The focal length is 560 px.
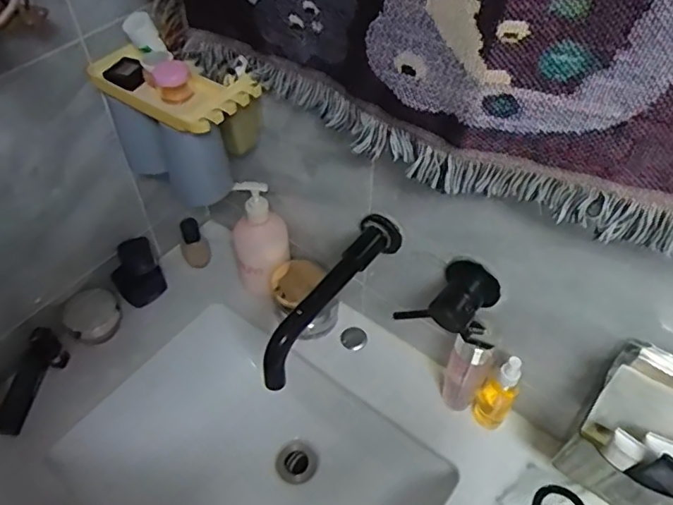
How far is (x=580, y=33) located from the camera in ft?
1.045

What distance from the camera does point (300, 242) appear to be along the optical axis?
693 millimetres

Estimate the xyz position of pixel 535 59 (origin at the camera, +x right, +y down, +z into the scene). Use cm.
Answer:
(12.0, -11.7, 33.7)

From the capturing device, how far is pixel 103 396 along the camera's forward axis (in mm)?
633

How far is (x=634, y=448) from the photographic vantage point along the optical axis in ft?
1.554

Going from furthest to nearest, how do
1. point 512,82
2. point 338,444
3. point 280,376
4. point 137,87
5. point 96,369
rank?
point 338,444 > point 96,369 > point 280,376 > point 137,87 > point 512,82

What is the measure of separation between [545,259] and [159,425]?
1.566 feet

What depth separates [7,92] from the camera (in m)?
0.425

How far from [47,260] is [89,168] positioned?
0.378ft

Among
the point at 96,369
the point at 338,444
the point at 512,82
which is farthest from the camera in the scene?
the point at 338,444

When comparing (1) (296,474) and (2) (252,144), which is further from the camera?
(1) (296,474)

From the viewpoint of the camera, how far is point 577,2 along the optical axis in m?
0.309

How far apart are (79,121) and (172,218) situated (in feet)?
0.684

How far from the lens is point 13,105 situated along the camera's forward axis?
440 mm

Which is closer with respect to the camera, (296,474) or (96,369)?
(96,369)

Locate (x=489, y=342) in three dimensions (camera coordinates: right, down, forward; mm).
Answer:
(160, 94, 582)

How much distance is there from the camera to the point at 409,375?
0.695 m

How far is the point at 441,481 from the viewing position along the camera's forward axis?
0.665m

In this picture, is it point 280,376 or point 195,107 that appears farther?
point 280,376

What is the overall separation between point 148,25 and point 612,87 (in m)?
0.364

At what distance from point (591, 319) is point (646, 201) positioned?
19.1 cm

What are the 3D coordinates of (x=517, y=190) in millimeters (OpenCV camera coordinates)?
(134, -46, 414)

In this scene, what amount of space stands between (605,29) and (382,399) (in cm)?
50.9
